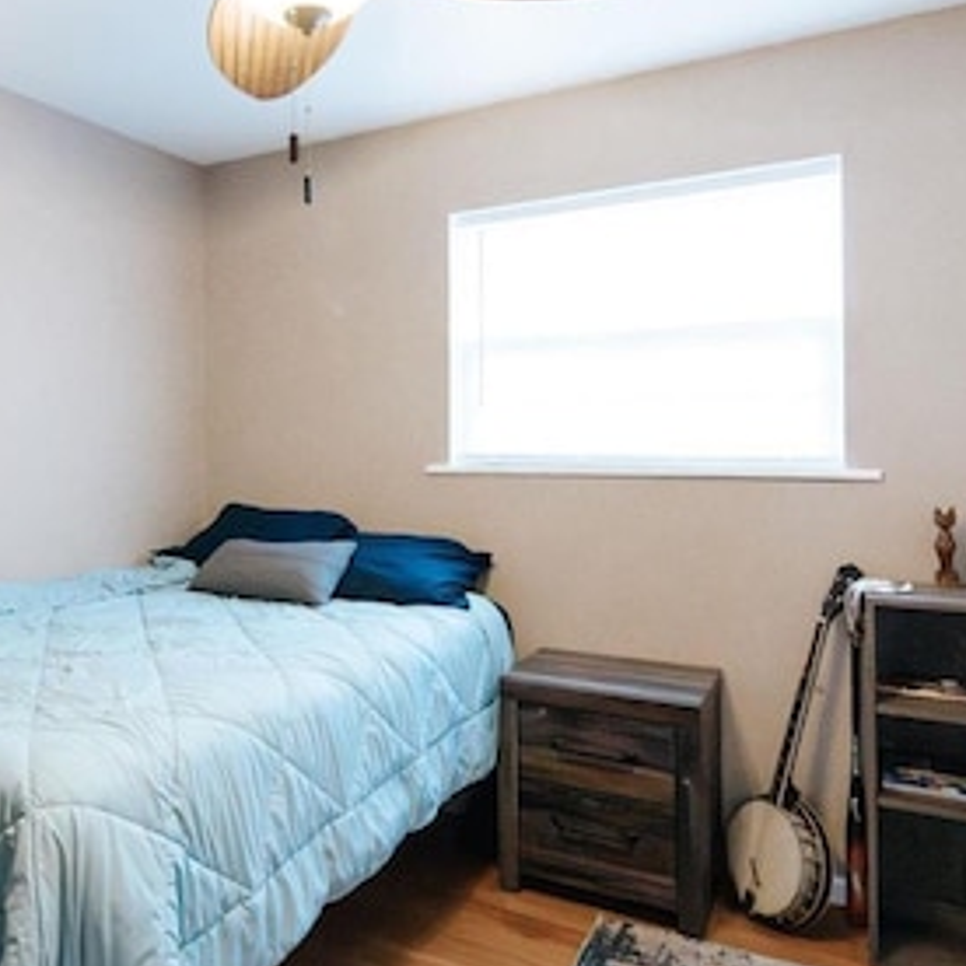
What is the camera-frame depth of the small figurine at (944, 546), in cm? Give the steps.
Edges: (944, 506), (947, 585)
Physical span across the line of sight ≈ 20.4 cm
Apparent span = sqrt((947 - 944)^2 + (585 - 506)^2) = 79 px
Focal length ≈ 930 px
Depth = focal length * physical span / apparent span = 930 * 20.4 / 79 = 240.2 cm
